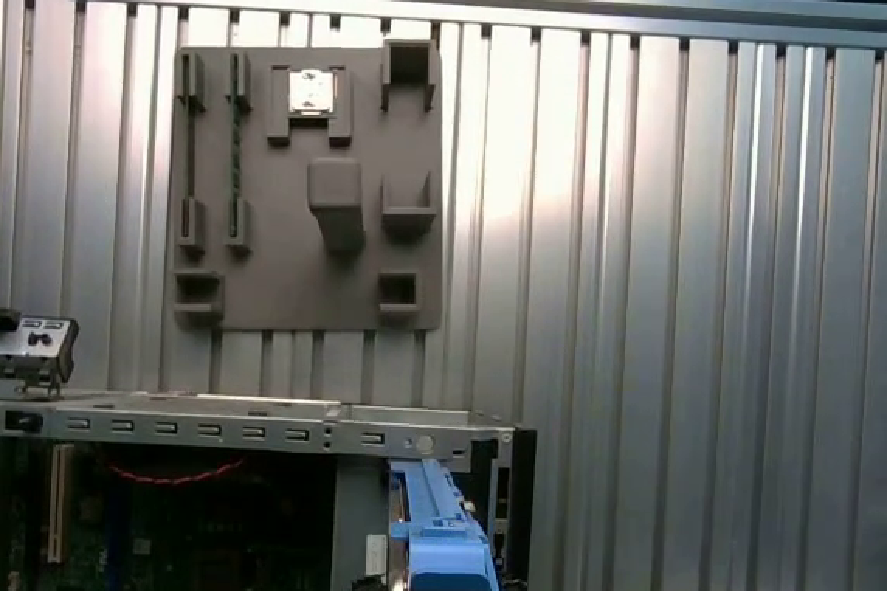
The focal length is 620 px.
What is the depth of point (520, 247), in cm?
48.2
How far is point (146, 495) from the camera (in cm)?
46.0
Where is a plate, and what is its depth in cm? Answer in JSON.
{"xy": [296, 293], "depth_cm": 47.3}
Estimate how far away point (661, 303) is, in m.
0.484
